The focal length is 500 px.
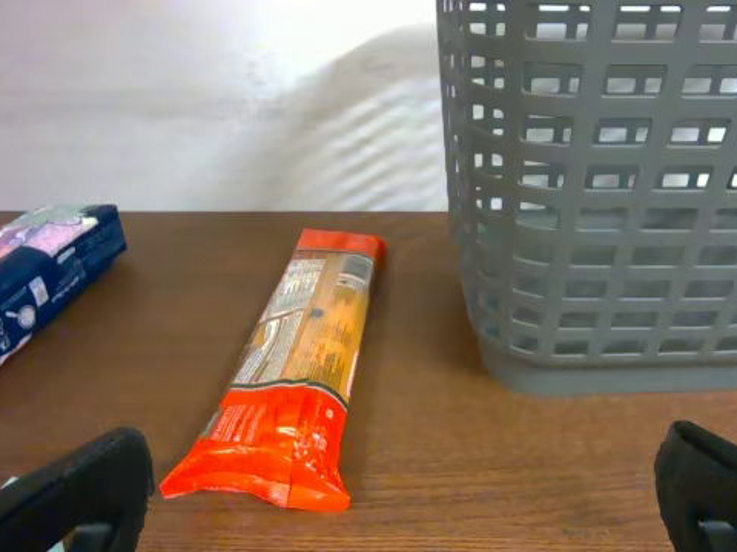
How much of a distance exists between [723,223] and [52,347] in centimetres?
47.0

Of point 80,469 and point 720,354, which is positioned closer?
point 80,469

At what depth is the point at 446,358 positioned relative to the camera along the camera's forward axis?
377mm

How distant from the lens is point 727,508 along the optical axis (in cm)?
7.1

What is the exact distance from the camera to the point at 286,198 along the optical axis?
2.079 ft

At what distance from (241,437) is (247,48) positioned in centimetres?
43.3

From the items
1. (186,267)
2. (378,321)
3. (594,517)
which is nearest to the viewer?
(594,517)

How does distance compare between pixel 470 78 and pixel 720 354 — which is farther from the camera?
pixel 720 354

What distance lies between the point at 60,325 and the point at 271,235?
220mm

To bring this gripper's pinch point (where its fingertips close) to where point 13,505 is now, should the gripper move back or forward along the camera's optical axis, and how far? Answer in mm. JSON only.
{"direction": "back", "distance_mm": 26}

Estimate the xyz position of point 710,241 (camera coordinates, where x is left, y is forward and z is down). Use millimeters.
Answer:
(-175, 239, -18)

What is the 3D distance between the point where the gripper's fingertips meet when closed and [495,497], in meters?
0.208

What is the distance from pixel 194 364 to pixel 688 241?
33.9cm

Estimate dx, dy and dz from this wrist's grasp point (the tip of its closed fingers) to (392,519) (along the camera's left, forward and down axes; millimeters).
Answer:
(-5, 171, 96)

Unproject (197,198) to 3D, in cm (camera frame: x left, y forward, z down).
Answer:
(21.2, 64.4, -9.7)

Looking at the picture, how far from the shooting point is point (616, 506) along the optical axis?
261mm

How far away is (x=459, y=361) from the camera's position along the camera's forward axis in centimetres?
37.4

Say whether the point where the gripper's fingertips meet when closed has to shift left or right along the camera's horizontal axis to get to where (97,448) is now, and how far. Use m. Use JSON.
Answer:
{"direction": "left", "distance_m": 0.052}

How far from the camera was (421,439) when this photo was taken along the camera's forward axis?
312 millimetres

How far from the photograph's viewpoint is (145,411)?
1.136 feet

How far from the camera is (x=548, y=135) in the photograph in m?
0.223

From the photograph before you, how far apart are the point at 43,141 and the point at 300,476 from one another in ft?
1.842

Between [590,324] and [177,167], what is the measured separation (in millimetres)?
518

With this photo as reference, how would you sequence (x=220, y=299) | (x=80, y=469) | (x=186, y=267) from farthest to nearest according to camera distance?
(x=186, y=267) → (x=220, y=299) → (x=80, y=469)

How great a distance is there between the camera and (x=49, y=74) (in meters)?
0.580

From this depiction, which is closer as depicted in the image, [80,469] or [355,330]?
[80,469]

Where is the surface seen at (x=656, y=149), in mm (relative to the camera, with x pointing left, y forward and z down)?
(-130, 213, -57)
